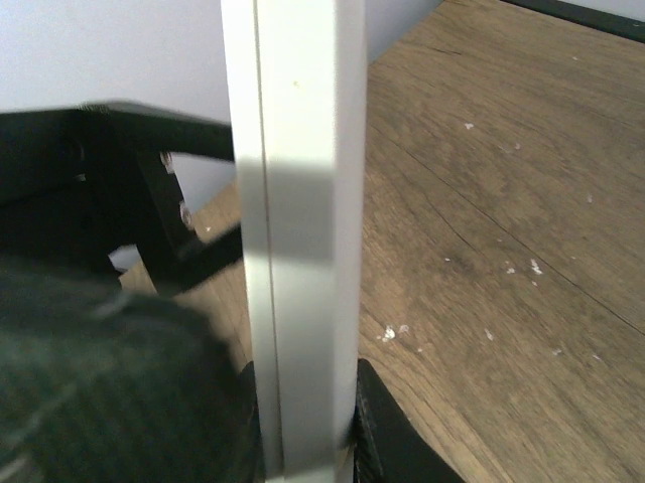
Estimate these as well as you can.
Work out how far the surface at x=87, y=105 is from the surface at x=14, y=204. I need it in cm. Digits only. 3.4
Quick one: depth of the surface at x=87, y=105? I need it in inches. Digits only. 4.5
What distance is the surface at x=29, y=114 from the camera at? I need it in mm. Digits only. 102
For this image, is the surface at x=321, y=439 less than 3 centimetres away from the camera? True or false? False
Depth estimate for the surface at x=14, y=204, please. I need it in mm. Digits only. 105
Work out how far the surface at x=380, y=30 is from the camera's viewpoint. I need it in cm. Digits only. 61.9
